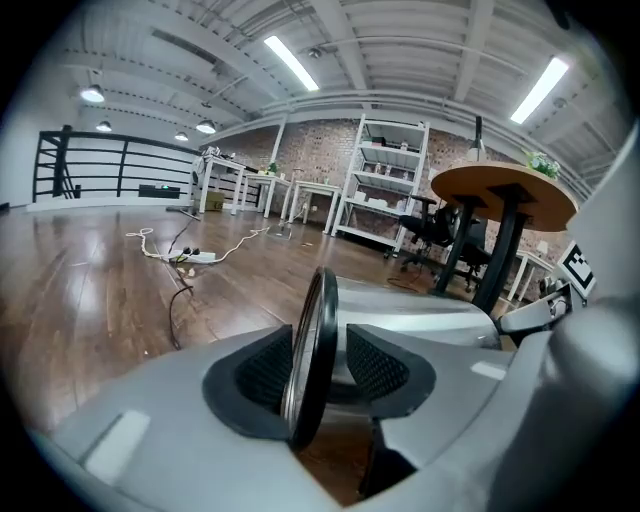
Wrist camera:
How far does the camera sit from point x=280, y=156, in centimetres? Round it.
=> I'd say 329 cm.
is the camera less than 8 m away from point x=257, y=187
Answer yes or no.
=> yes
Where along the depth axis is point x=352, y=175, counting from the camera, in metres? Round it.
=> The depth is 2.57 m.
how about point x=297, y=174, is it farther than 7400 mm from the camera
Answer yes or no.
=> no
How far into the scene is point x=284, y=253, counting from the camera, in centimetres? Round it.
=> 98 cm from the camera.
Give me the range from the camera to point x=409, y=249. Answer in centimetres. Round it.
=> The camera is 237 cm from point x=409, y=249.
